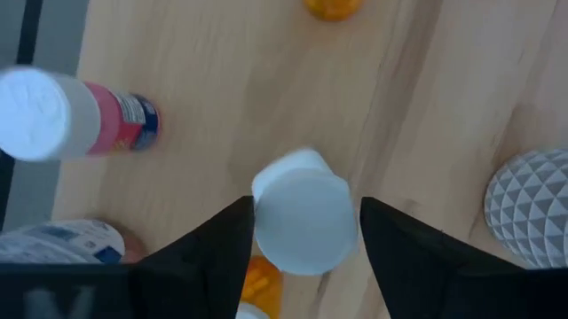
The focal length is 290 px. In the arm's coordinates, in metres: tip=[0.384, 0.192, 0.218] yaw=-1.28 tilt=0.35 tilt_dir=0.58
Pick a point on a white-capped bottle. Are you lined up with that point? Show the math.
White-capped bottle: at (304, 221)
Going straight down, the gripper lands at: (312, 212)
Offset right in the image: about -0.003 m
Offset up in the image: about -0.002 m
Image right, in the arm's axes = (cos(yaw), sin(yaw)) = (cos(-1.28), sin(-1.28)) = (0.287, -0.958)
Image up, in the arm's axes = (-sin(yaw), cos(yaw)) = (0.958, 0.287)
Move = offset right * image right + offset up * image up = -0.003 * (0.287, -0.958) + (-0.002) * (0.958, 0.287) = (-0.003, 0.002) m
Target = tip + move = (0.384, 0.192) + (-0.003, 0.002) = (0.381, 0.194) m
Distance to move = sqrt((-0.003)^2 + 0.002^2) = 0.004 m
Lined up (within 0.02 m)? 0.004 < 0.02, so yes
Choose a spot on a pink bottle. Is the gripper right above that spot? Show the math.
Pink bottle: at (89, 120)
Going straight down, the gripper lands at: (312, 212)
Offset right in the image: about -0.097 m
Offset up in the image: about 0.038 m
Image right, in the arm's axes = (cos(yaw), sin(yaw)) = (cos(-1.28), sin(-1.28)) = (0.287, -0.958)
Image up, in the arm's axes = (-sin(yaw), cos(yaw)) = (0.958, 0.287)
Move = offset right * image right + offset up * image up = -0.097 * (0.287, -0.958) + 0.038 * (0.958, 0.287) = (0.009, 0.104) m
Target = tip + move = (0.384, 0.192) + (0.009, 0.104) = (0.393, 0.296) m
Distance to move = sqrt(0.009^2 + 0.104^2) = 0.104 m
Lined up (within 0.02 m)? 0.104 >= 0.02, so no
